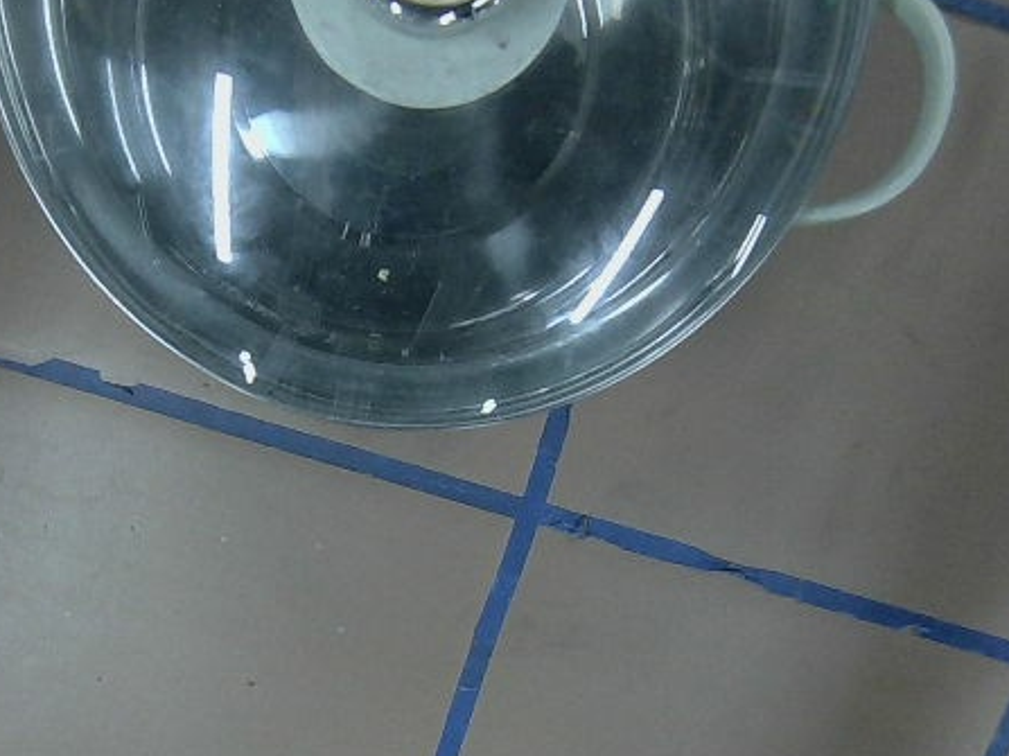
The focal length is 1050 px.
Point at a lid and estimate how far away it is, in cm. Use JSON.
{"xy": [398, 206], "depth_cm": 39.3}
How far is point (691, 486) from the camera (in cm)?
44.8
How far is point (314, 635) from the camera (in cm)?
46.2
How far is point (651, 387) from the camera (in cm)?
44.0
